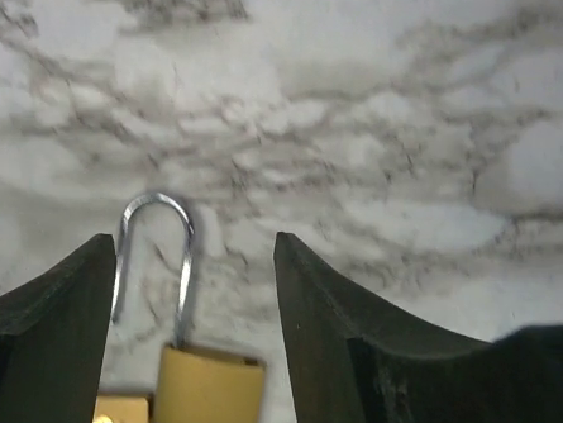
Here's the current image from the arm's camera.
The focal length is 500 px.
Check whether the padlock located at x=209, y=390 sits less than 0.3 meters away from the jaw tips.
yes

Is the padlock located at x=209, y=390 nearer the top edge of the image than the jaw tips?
no

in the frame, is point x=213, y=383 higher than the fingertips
no

